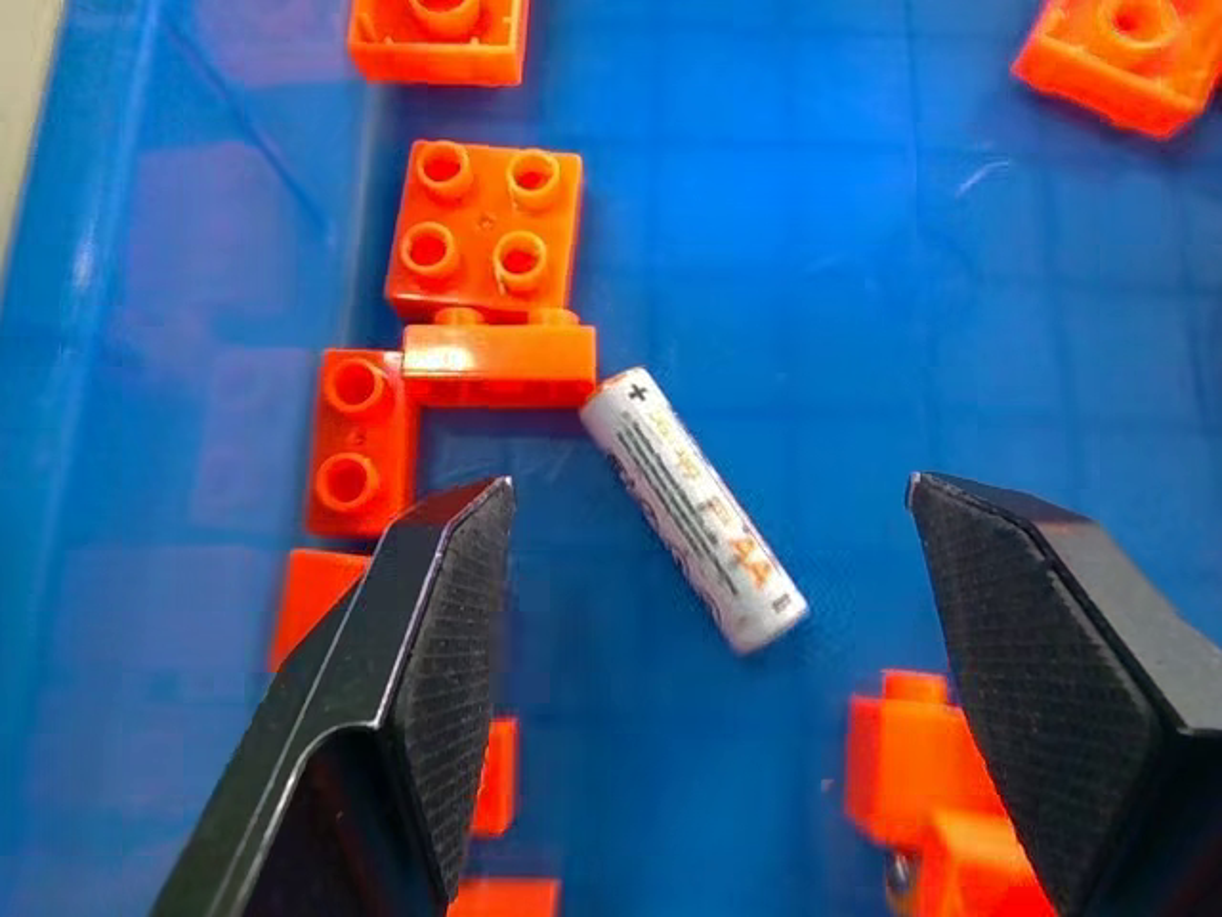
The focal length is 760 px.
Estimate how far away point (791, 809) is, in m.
0.12
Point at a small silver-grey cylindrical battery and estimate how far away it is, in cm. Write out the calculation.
Location: (694, 512)
Edges: (602, 382), (777, 637)
Size in the image = sqrt((777 - 602)**2 + (637 - 382)**2) = 309 px
Real size ~ 5.1 cm
Distance = focal length * real size / size in the image = 760 * 5.1 / 309 = 12.5 cm
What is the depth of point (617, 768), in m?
0.12
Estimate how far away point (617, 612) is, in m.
0.13
